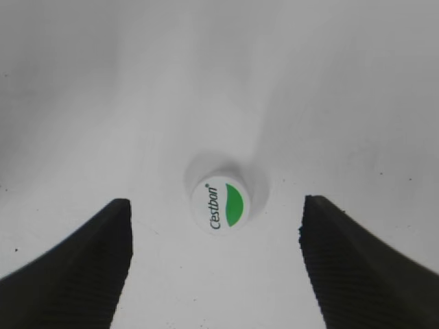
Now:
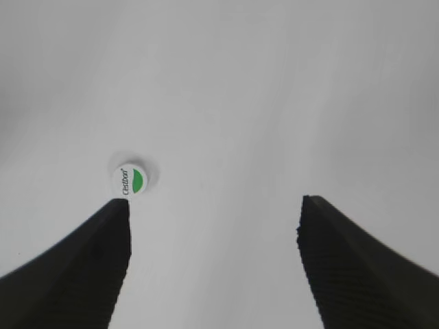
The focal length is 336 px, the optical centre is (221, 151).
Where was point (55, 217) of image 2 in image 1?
hidden
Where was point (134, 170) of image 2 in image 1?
[228, 186]
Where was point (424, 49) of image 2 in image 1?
out of view
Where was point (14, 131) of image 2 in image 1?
[43, 131]
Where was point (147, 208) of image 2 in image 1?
[251, 249]
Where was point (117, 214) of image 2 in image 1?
on the gripper
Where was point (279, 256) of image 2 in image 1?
out of view
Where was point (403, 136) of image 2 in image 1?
out of view
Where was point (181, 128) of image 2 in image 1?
[305, 108]
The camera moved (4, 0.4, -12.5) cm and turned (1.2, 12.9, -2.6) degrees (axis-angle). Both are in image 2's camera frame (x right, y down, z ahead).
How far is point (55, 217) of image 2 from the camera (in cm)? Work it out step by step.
Match in image 1: hidden, so can't triangulate
Depth ≈ 28.9 cm
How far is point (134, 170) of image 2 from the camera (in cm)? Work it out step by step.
Match in image 1: (228, 186)
Lens distortion: small
Corrected for the turn = (228, 186) rotated by (-1.2, -12.9, 2.6) degrees = (150, 193)
Parallax in y = 193 − 170 = 23 px
Pixels from centre = 193 − 151 = 42 px
Depth = (focal length × move down − pixels from centre × move ahead) / parallax = (336 × 0.4 − 42 × (-12.5)) / 23 = (134.4 − (-525)) / 23 = 659.4 / 23 = 28.7 cm
